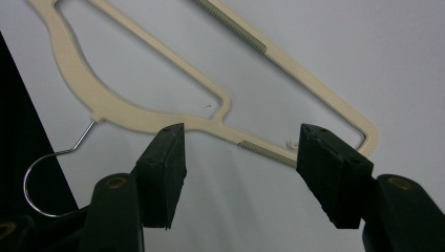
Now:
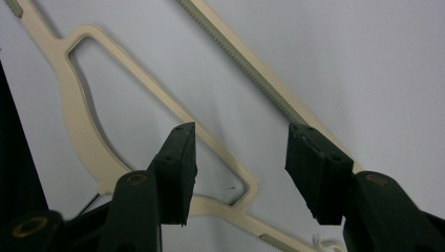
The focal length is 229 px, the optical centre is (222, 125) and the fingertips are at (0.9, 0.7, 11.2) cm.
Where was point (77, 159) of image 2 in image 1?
[71, 93]
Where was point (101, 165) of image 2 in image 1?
[94, 96]
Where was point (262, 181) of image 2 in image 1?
[234, 96]
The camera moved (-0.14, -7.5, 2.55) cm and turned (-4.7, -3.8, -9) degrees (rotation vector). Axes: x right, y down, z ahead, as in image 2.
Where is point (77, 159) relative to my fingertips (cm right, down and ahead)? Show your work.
Match in image 1: (71, 93)
Lens distortion: small
With the camera's turn undone = (71, 93) rotated by (4.7, 3.8, 9) degrees = (97, 54)
Disparity in y = 54 - 159 = -105 px
Pixels from centre = 54 - 125 = -71 px
Depth = (focal length * move down - pixels from centre * move ahead) / disparity = (229 * (-7.5) - (-71) * 2.55) / (-105) = (-1717.5 - (-181.05)) / (-105) = -1536.45 / (-105) = 14.6 cm
Right of the camera = (x - centre x) * depth / focal length = (77 - 222) * 14.6 / 229 = -9.2 cm
Down from the camera = (y - centre y) * depth / focal length = (159 - 125) * 14.6 / 229 = 2.2 cm
Offset = (right, down, depth) - fingertips = (-9.2, 2.2, 14.6) - (0.9, 0.7, 11.2) = (-10.1, 1.5, 3.4) cm
Between the fingers? no
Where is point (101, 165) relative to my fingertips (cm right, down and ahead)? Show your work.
Match in image 1: (94, 96)
Lens distortion: small
With the camera's turn undone = (94, 96) rotated by (4.7, 3.8, 9) degrees = (119, 60)
Disparity in y = 60 - 165 = -105 px
Pixels from centre = 60 - 125 = -65 px
Depth = (focal length * move down - pixels from centre * move ahead) / disparity = (229 * (-7.5) - (-65) * 2.55) / (-105) = (-1717.5 - (-165.75)) / (-105) = -1551.75 / (-105) = 14.8 cm
Right of the camera = (x - centre x) * depth / focal length = (101 - 222) * 14.8 / 229 = -7.8 cm
Down from the camera = (y - centre y) * depth / focal length = (165 - 125) * 14.8 / 229 = 2.6 cm
Offset = (right, down, depth) - fingertips = (-7.8, 2.6, 14.8) - (0.9, 0.7, 11.2) = (-8.7, 1.9, 3.6) cm
Between the fingers? no
